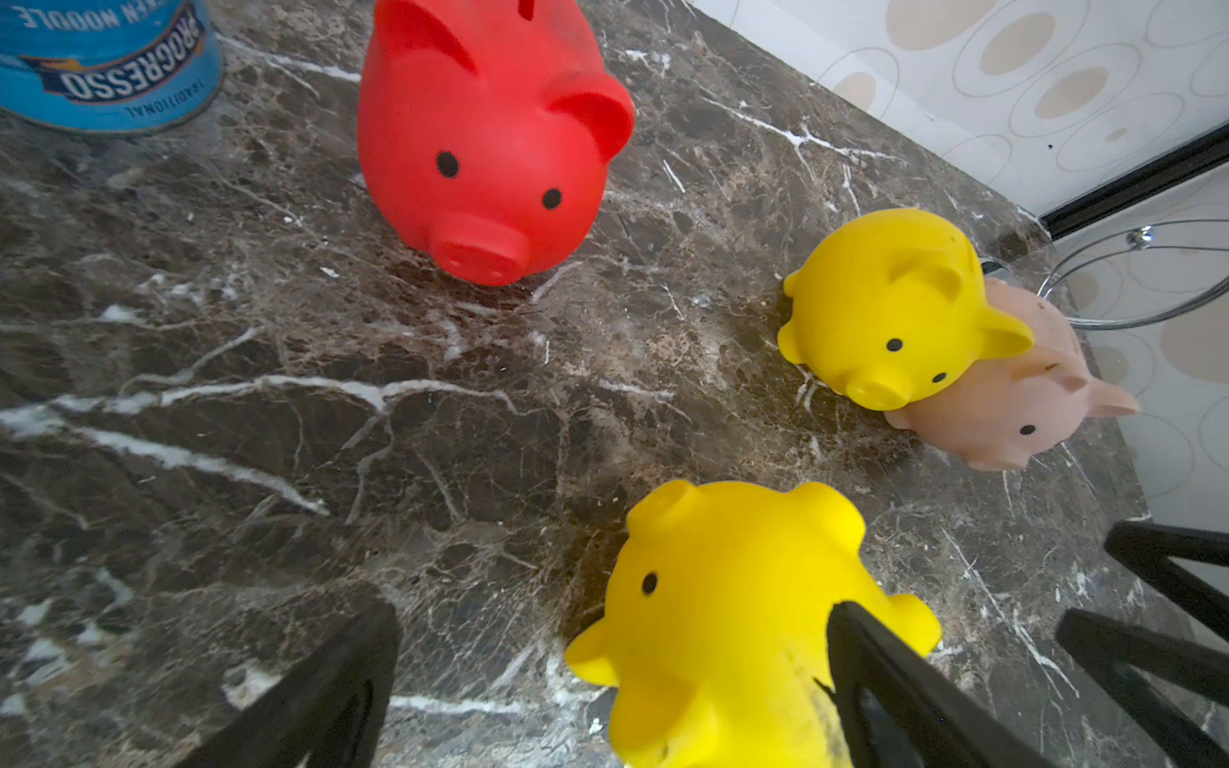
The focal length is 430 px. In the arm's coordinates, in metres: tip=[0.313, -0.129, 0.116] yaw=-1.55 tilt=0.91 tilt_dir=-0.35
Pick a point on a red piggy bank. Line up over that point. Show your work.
Red piggy bank: at (486, 133)
Where the gripper would land: (504, 593)
Offset right in the picture ~ -0.036 m
Offset up in the picture ~ 0.135 m
Picture right, in the arm's axes = (cos(yaw), sin(yaw)) = (cos(-1.55), sin(-1.55)) = (0.021, -1.000)
Picture up, in the arm's axes = (-sin(yaw), cos(yaw)) = (1.000, 0.021)
Move = offset right * picture right + offset up * picture up = -0.036 * (0.021, -1.000) + 0.135 * (1.000, 0.021) = (0.134, 0.039) m
Target = tip + move = (0.313, -0.129) + (0.134, 0.039) = (0.447, -0.090) m
Length of the move = sqrt(0.134**2 + 0.039**2) = 0.140 m
Lined up before the move (within 0.02 m)? 0.140 >= 0.02, so no
